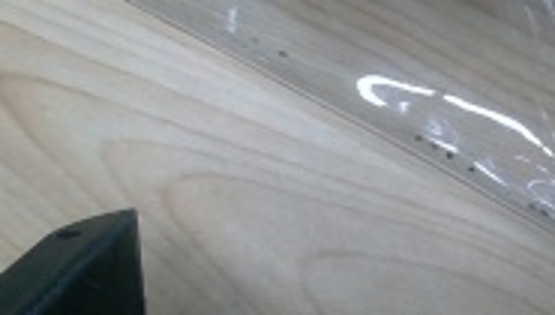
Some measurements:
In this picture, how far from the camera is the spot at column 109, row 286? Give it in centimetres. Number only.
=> 8.2
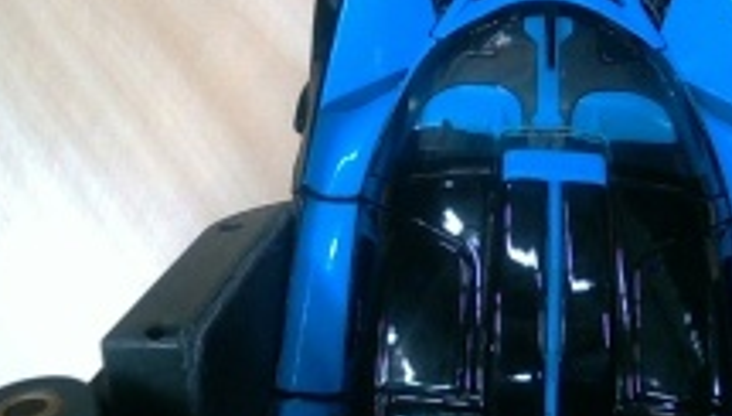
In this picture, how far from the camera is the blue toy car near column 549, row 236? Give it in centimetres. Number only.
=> 7.2
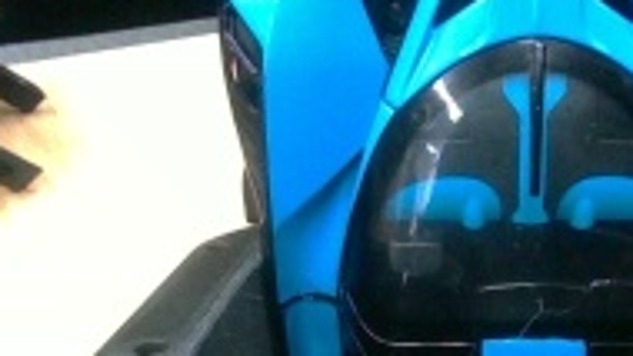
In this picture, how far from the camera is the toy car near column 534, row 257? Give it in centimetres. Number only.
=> 7.1
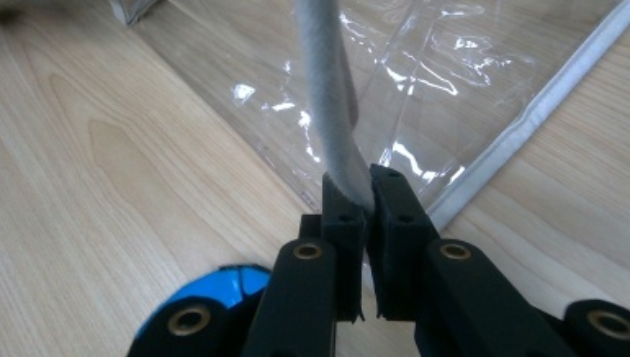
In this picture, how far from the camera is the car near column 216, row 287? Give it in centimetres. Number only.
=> 12.5
